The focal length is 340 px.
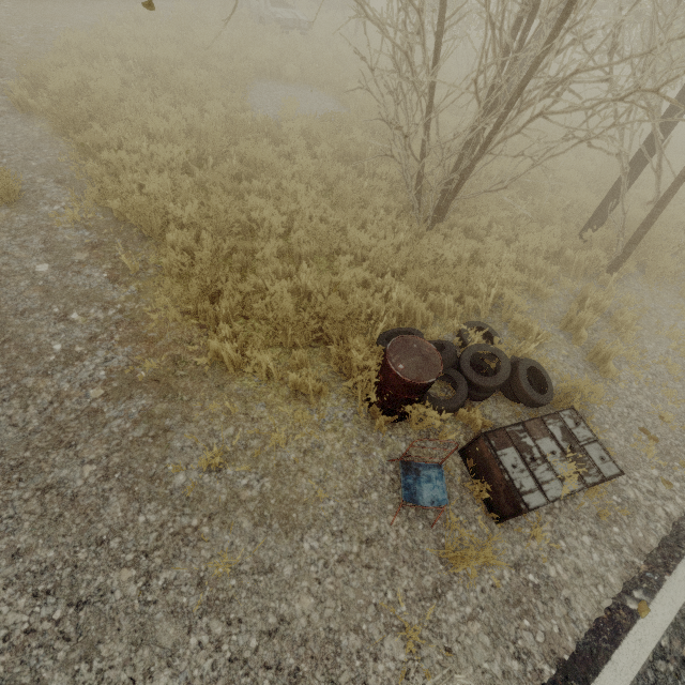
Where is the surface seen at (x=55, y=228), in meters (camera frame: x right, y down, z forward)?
(-4.24, -1.68, 5.05)

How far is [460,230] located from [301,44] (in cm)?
1059

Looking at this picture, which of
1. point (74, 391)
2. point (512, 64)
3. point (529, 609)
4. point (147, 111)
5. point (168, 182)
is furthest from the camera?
point (147, 111)

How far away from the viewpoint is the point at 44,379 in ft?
12.0

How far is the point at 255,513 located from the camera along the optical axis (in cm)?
308

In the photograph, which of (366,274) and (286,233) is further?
(286,233)

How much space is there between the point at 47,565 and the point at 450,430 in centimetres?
380

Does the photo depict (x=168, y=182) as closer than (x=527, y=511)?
No

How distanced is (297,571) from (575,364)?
461 cm

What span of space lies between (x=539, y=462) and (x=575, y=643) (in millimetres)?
1428

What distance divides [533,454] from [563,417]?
677 mm

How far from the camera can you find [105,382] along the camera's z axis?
3.76 metres

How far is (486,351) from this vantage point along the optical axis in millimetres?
4336

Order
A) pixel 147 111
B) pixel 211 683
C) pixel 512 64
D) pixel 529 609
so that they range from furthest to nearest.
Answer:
pixel 147 111 → pixel 512 64 → pixel 529 609 → pixel 211 683

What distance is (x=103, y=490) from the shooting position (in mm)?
2984

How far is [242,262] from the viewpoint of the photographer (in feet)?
17.0

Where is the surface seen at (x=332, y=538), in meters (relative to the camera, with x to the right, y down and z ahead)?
(-0.09, 1.76, 3.06)

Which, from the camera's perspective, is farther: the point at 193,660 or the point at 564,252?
the point at 564,252

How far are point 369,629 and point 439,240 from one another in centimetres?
519

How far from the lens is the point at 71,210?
5.18 meters

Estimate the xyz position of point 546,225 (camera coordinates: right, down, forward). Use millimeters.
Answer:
(4630, -2661, 7777)

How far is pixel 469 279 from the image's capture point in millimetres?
5734

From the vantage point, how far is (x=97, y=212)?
543 centimetres
